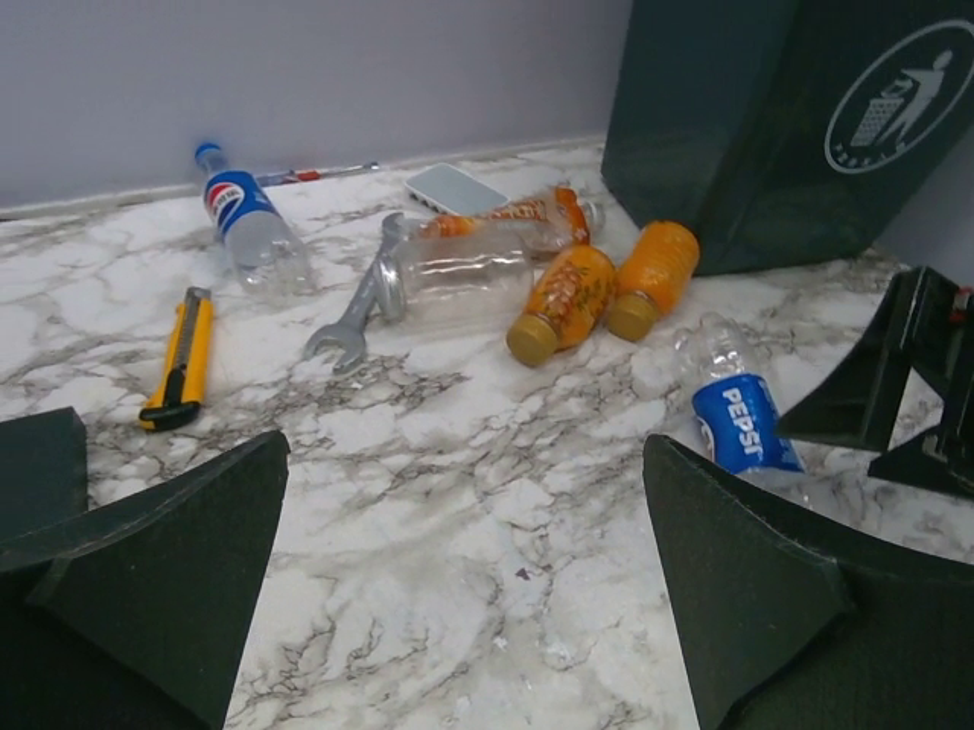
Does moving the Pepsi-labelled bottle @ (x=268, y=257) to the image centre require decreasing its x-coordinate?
no
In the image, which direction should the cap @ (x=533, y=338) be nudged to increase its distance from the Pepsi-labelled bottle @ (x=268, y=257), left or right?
right
